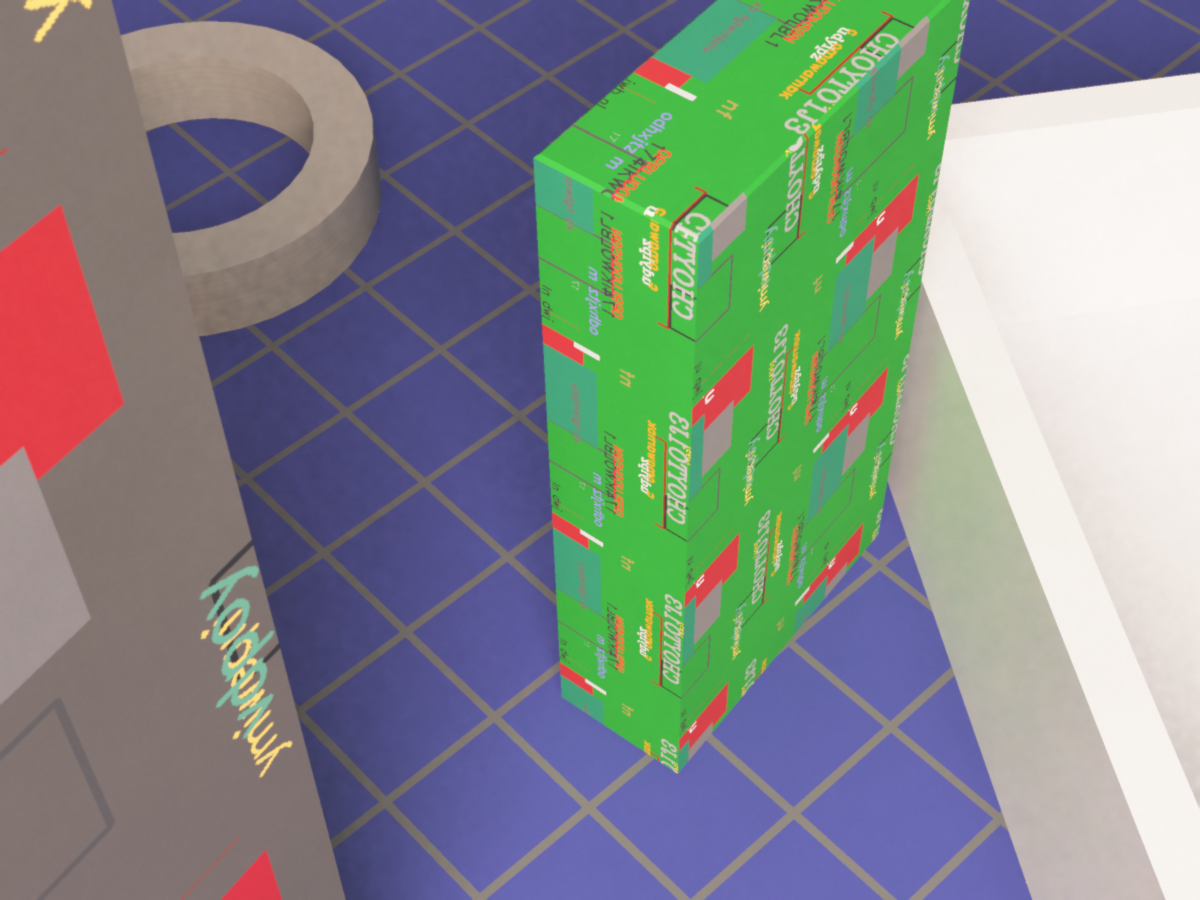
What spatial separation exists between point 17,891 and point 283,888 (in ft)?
0.233

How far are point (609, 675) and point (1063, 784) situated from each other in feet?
0.340

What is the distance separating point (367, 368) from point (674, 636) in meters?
0.160

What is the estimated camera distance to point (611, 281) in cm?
33.0

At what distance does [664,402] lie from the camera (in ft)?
1.128

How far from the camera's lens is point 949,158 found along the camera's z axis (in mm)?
473

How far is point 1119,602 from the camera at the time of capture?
46.7 centimetres

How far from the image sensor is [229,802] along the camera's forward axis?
27.2cm

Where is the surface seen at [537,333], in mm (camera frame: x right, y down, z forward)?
(-18, -33, 531)

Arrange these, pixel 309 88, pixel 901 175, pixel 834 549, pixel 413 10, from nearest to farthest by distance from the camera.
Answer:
pixel 901 175 < pixel 834 549 < pixel 309 88 < pixel 413 10

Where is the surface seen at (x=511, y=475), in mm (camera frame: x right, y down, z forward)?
(-23, 7, 499)

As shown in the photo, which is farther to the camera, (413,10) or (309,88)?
(413,10)

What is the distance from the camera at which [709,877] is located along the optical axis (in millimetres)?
425

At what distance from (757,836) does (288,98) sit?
0.889 feet

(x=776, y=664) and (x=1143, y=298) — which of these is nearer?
(x=776, y=664)

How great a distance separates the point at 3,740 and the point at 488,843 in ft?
0.737

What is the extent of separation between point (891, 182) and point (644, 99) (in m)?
0.063

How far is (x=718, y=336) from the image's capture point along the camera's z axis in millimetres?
333

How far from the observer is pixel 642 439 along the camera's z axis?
1.170ft

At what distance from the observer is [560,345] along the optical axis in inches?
13.92

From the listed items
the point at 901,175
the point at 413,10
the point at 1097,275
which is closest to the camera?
the point at 901,175

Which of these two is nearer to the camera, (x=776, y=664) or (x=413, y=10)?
(x=776, y=664)

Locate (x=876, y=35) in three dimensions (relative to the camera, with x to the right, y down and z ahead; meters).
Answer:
(0.050, -0.074, 0.339)
